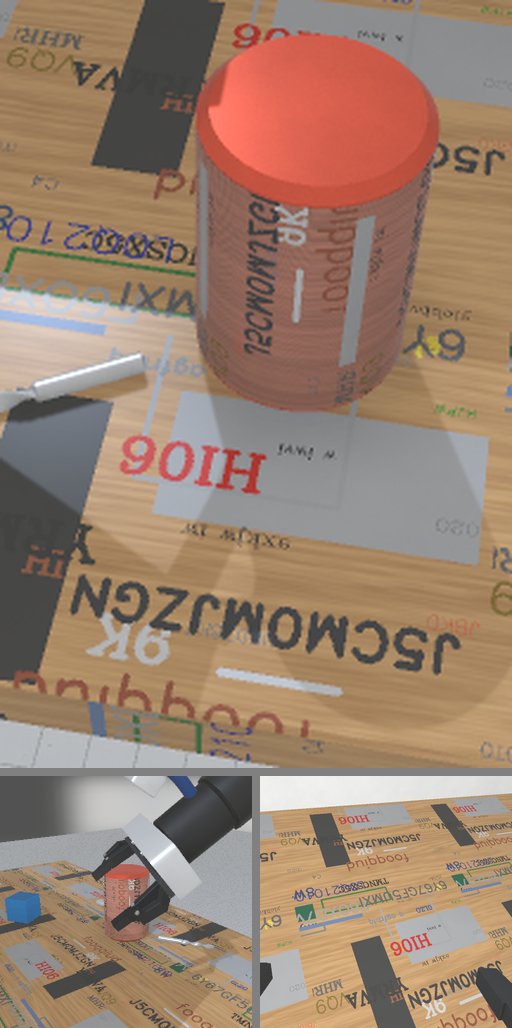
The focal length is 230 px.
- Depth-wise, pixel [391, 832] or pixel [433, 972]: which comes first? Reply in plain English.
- Checking pixel [391, 832] against pixel [433, 972], the one with less depth is pixel [433, 972].
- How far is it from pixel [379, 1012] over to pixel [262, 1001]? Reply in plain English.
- Pixel [379, 1012] and pixel [262, 1001] are 10.7 centimeters apart.
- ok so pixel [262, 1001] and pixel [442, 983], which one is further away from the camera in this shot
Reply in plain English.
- As for pixel [262, 1001] and pixel [442, 983], the farther away is pixel [442, 983].
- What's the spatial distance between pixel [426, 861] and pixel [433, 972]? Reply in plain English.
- The direct distance between pixel [426, 861] and pixel [433, 972] works out to 16.4 centimeters.
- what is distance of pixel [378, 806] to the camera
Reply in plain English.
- From the lens, pixel [378, 806] is about 39.3 centimeters away.
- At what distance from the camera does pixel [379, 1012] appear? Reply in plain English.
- The depth of pixel [379, 1012] is 21.8 centimeters.
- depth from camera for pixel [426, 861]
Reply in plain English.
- Pixel [426, 861] sits 34.3 centimeters from the camera.
